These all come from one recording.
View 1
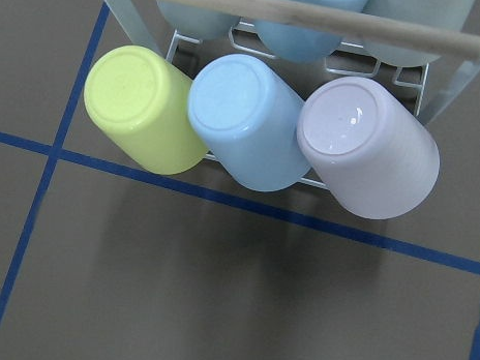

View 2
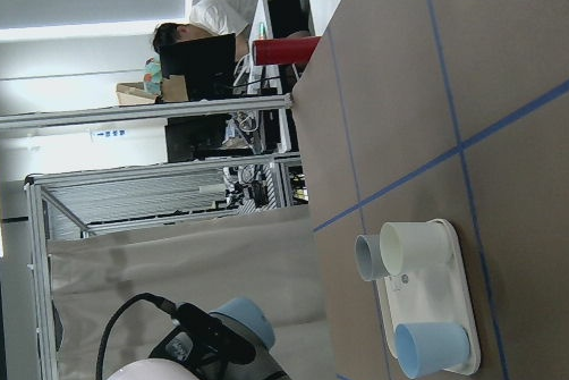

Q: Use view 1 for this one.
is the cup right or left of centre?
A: Right
